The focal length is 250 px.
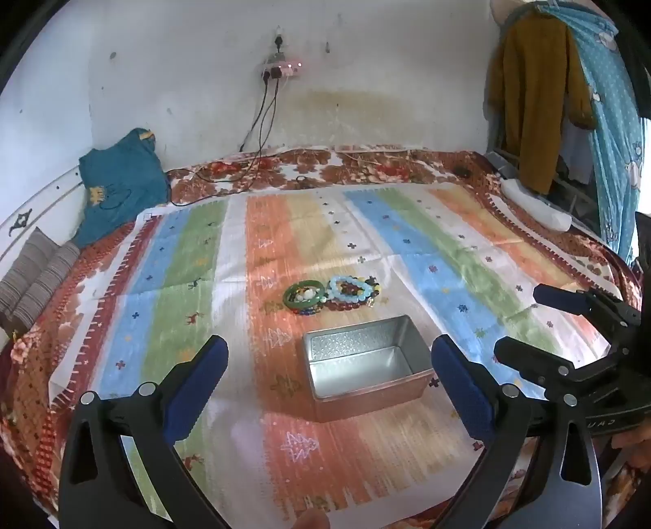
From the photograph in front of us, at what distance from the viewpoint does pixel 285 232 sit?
0.593 meters

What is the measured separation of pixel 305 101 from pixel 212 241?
757mm

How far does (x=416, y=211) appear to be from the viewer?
73.1 cm

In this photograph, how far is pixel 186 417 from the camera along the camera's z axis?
0.208ft

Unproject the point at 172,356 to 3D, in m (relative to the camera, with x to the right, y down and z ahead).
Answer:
(-0.237, 0.132, 0.306)

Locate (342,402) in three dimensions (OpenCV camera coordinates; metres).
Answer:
(0.013, 0.137, 0.230)

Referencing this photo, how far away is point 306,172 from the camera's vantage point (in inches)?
36.05

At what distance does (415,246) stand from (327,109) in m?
0.776

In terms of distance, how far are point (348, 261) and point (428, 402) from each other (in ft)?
1.027

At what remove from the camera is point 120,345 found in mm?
301

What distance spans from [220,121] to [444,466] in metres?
1.239

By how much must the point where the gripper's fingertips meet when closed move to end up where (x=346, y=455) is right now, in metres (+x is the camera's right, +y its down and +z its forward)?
(0.018, 0.171, 0.088)

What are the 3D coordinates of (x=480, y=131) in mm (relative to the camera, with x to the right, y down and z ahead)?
(867, -788, 1089)

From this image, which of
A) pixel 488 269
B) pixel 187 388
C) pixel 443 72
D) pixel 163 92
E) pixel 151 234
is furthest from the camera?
pixel 443 72

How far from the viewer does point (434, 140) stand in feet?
3.628

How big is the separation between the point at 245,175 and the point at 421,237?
68.7 centimetres

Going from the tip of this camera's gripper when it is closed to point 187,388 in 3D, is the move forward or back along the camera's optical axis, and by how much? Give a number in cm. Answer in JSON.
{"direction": "back", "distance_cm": 6.1}

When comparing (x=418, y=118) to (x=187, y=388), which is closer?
(x=187, y=388)

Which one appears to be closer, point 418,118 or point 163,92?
point 163,92

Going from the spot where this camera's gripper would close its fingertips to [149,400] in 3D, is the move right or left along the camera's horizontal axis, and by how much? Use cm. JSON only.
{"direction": "left", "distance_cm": 5.8}

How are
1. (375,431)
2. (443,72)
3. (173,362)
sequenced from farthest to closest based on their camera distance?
(443,72)
(173,362)
(375,431)

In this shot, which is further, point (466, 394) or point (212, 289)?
point (212, 289)

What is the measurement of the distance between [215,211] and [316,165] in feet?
1.530

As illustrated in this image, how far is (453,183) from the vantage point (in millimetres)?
943

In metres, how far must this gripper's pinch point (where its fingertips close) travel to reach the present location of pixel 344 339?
0.191

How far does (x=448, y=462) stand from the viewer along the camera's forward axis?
0.194 metres

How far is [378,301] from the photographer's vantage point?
0.426 metres
